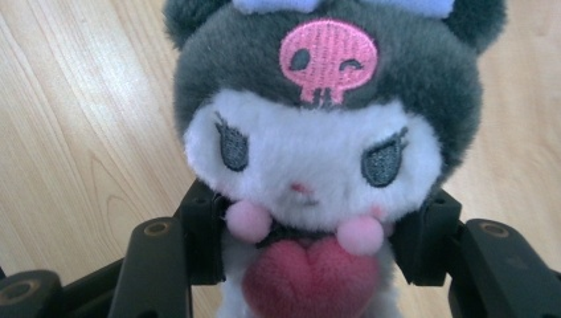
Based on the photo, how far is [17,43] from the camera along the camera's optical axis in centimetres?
18.0

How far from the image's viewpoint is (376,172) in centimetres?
6.5

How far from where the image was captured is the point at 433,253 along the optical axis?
0.07m

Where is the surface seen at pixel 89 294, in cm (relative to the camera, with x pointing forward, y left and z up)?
(6.0, 4.0, -2.9)

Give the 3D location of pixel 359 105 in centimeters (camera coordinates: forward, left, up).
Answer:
(6.1, -1.7, 1.1)

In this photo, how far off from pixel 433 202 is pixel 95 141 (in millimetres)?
198

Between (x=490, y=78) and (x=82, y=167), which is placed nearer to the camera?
(x=490, y=78)

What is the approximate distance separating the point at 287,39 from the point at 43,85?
0.655 feet

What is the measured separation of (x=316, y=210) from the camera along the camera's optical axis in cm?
6.9

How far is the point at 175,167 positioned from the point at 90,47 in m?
0.09

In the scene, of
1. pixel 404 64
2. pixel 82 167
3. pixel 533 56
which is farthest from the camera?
pixel 82 167

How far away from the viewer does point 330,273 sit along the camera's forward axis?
0.07 m

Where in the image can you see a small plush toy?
(318, 159)

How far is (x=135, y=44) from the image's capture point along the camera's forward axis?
177mm

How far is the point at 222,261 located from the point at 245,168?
2.8 centimetres

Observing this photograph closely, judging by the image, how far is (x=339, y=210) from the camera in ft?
0.23

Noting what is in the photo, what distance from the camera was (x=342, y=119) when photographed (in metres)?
0.06

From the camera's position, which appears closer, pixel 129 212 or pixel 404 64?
pixel 404 64
